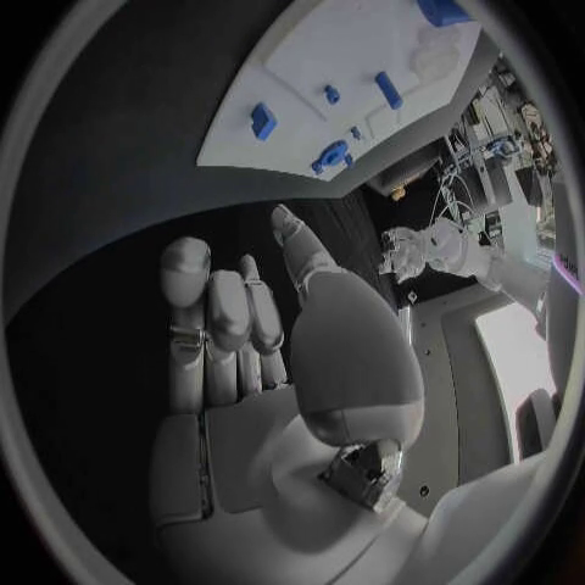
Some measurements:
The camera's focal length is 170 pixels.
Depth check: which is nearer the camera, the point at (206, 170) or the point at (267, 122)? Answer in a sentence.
I'd say the point at (267, 122).
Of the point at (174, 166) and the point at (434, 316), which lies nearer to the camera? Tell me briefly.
The point at (174, 166), I think.
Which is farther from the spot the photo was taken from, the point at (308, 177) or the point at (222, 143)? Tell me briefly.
Farther: the point at (308, 177)
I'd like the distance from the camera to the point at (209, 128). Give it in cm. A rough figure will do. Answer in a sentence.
The point at (209, 128) sits about 12cm away.
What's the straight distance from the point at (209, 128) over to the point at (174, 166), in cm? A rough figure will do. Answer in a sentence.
It's about 5cm.
